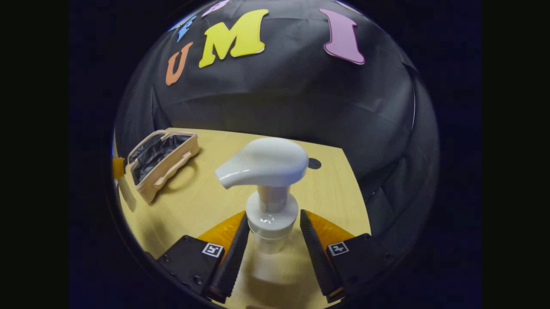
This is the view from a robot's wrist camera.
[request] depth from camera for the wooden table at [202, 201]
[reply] 24.5 centimeters
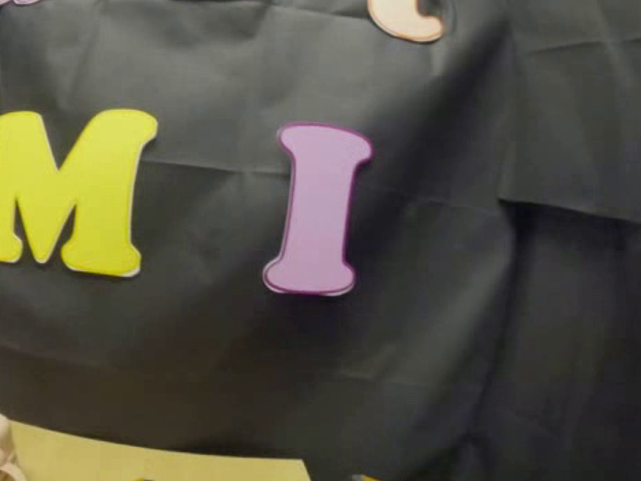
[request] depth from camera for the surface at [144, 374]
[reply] 65.4 centimeters
